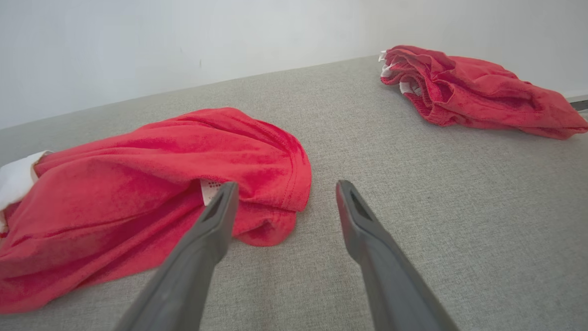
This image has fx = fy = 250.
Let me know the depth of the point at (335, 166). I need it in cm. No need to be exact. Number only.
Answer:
22
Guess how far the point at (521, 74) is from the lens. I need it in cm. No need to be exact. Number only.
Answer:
69
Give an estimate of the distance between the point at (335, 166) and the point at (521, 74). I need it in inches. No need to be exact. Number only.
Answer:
32
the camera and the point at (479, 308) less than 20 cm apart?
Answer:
Yep
